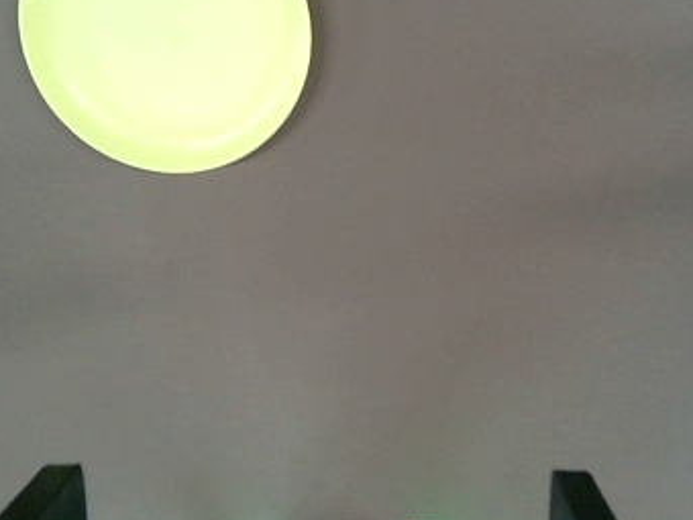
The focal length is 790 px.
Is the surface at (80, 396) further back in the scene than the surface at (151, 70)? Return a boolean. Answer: True
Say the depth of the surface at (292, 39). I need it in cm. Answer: Roughly 50 cm
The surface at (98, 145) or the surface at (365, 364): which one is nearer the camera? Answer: The surface at (98, 145)
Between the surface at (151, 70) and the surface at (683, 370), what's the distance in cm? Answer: Roughly 46 cm
